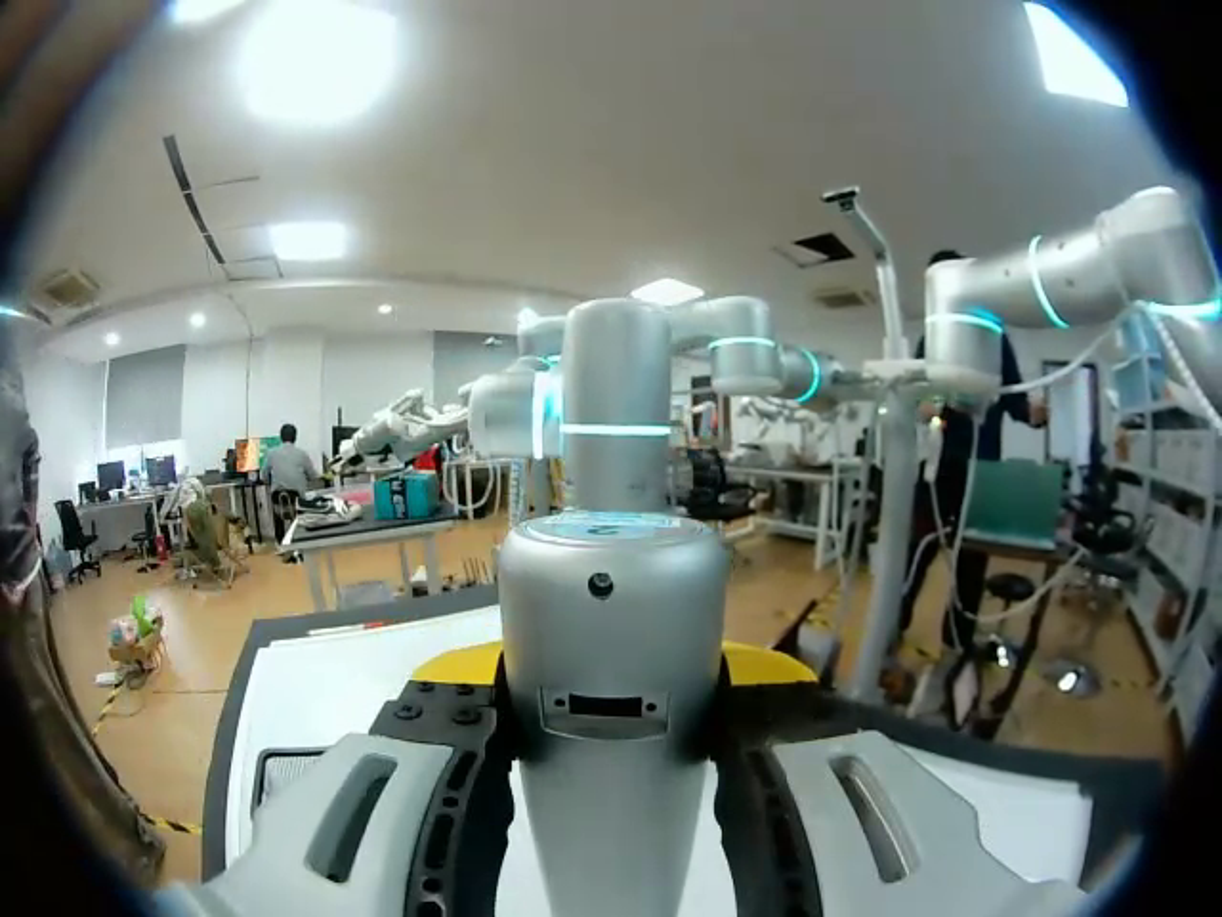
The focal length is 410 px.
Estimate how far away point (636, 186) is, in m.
2.107
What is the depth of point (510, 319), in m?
4.532
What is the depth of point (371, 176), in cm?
156.8
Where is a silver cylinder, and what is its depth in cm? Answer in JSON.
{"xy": [617, 339], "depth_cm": 32.0}
